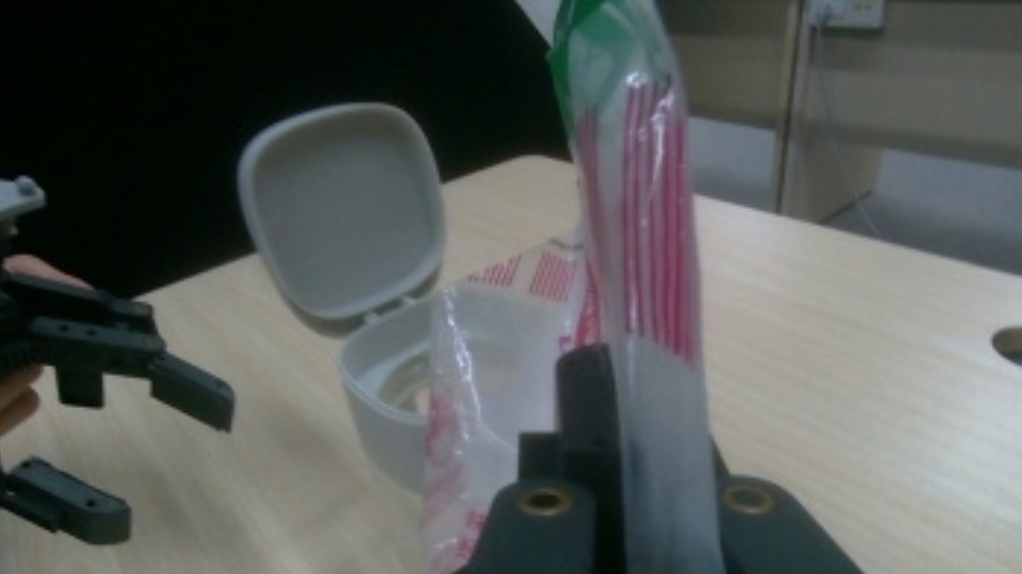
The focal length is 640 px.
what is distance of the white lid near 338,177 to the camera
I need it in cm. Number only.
23.5
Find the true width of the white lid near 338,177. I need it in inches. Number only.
3.0
